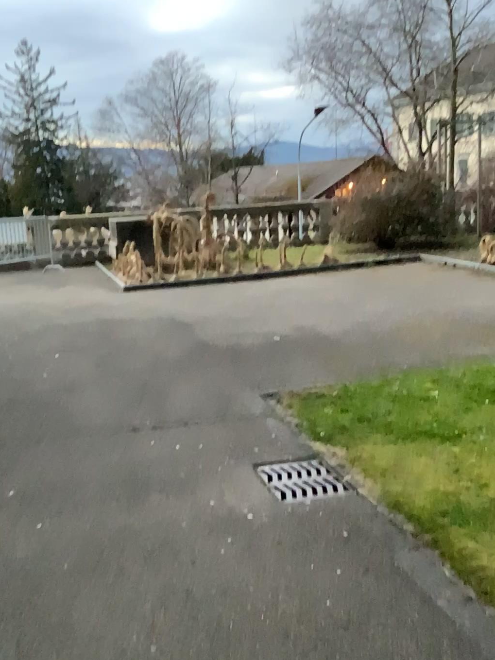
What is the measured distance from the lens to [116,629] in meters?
2.66

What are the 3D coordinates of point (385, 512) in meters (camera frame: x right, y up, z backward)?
(0.64, -0.84, -3.54)

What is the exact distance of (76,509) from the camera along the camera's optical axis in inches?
146

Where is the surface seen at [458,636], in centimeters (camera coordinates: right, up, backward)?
(70, -102, -254)

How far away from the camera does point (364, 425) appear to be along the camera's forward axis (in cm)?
475

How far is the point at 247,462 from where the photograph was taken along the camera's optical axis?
4.28 m

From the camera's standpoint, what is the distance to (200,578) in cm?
301

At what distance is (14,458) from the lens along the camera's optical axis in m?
4.42

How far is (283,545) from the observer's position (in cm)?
325

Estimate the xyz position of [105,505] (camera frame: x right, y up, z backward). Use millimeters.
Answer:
(-693, -859, -3744)

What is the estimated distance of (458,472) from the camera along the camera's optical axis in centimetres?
387

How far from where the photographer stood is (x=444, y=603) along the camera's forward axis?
8.96ft
